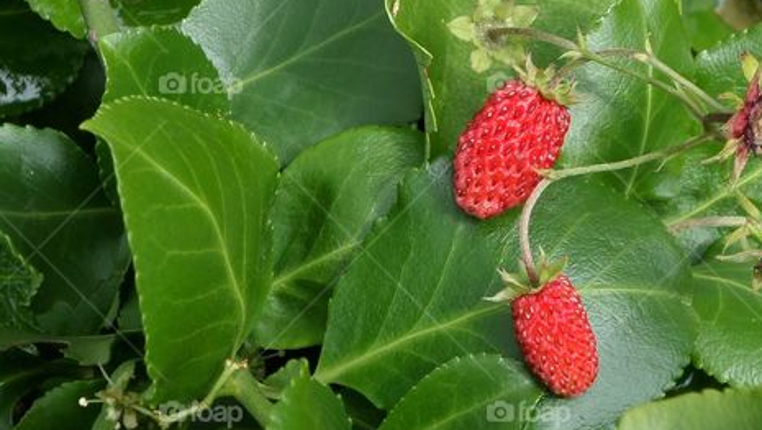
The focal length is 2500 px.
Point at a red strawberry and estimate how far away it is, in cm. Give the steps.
Position in the image: (507, 148)
Edges: (466, 212), (544, 92)
Span in pixels = sqrt((544 - 466)**2 + (212 - 92)**2) = 143 px
Physical span ~ 1.6 cm
Distance from the camera = focal length * physical span / span in pixels = 2500 * 1.6 / 143 = 28.0 cm
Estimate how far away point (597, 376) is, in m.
0.27
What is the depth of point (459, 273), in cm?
27.6
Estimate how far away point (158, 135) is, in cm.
25.0
